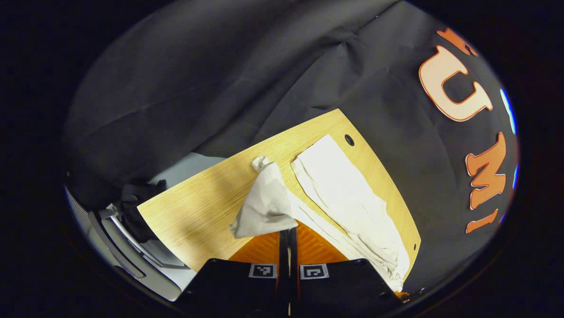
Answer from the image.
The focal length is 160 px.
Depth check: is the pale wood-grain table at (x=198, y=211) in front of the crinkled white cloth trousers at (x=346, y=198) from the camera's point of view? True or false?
true
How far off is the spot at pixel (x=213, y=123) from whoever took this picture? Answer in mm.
597 mm
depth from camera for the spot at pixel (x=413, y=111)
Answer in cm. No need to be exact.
39 cm
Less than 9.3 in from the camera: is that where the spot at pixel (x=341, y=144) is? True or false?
false
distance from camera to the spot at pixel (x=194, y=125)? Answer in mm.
552 mm
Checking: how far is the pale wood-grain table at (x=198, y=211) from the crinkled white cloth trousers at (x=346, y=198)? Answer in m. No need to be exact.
0.33 m
